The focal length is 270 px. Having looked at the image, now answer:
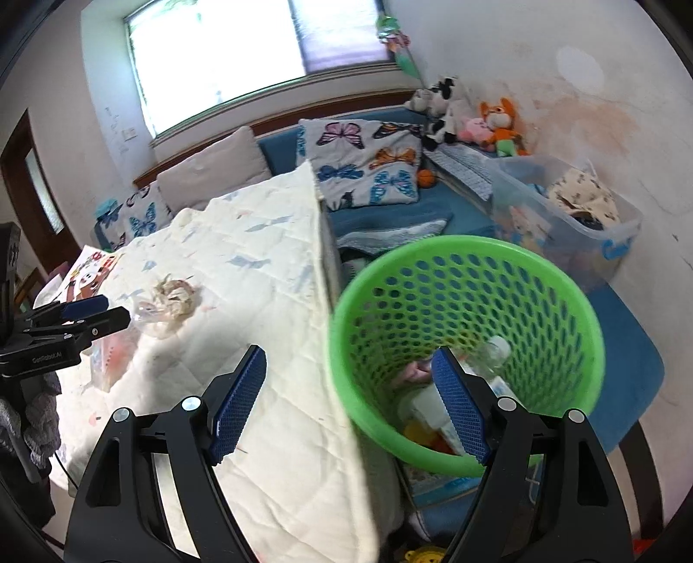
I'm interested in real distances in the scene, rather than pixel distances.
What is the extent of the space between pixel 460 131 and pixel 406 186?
0.36 metres

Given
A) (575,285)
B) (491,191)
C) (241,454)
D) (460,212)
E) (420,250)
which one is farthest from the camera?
(460,212)

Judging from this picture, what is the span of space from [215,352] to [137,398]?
0.13 meters

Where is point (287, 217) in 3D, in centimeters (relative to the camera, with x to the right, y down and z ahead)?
(-10.6, -10.8, 44.9)

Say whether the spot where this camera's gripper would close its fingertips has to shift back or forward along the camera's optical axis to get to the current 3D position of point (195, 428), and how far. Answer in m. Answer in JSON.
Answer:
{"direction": "back", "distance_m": 0.069}

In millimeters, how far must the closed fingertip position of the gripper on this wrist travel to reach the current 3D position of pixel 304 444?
103

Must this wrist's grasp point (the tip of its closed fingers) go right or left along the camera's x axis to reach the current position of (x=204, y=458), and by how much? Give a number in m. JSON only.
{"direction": "left", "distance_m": 0.038}

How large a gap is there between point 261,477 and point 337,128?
49.29 inches

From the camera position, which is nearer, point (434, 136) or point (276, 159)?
point (434, 136)

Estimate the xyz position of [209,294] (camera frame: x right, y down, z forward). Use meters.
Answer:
(-0.192, 0.020, 0.333)

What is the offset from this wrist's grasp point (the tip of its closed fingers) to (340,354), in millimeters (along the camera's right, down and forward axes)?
(-8, 27, 90)

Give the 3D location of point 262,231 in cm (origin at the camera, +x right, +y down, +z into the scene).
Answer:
(-14.7, -8.3, 43.4)

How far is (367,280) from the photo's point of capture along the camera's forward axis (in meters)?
0.29

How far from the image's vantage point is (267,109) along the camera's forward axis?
1.58 m

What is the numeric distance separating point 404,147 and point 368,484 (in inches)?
49.04

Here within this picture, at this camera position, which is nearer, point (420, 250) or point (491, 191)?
point (420, 250)

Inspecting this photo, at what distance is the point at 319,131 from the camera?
1.09m

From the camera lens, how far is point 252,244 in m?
0.41

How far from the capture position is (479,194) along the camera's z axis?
818 millimetres

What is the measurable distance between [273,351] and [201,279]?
0.21m

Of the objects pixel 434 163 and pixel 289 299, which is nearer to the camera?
pixel 289 299

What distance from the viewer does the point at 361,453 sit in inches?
6.39

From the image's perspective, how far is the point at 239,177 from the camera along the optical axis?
1.12 meters

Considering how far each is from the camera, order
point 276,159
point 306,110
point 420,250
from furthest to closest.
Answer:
point 306,110 > point 276,159 > point 420,250

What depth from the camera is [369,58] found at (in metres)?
1.50

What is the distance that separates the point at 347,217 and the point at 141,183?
152.7 cm

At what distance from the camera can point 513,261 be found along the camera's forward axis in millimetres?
280
